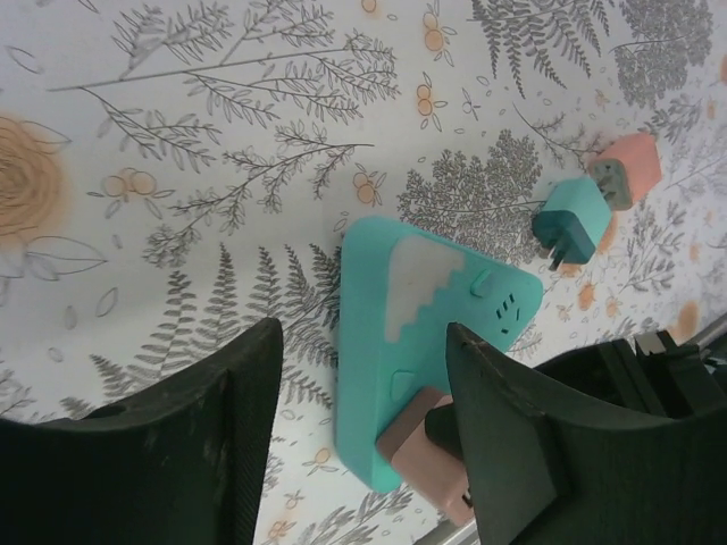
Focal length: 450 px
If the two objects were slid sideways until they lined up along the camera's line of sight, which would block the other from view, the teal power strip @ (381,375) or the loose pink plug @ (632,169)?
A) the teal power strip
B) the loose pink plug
A) the teal power strip
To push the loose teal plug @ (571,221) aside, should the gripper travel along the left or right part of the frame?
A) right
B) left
A) right
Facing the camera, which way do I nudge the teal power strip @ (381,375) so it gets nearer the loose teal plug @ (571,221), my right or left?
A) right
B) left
B) left
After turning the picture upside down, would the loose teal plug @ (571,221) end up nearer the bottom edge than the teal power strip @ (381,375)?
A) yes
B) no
A) yes
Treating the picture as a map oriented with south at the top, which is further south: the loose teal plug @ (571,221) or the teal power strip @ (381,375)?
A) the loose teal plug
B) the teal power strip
A) the loose teal plug
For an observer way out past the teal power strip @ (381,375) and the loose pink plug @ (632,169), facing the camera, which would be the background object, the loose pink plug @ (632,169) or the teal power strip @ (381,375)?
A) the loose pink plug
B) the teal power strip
B) the teal power strip
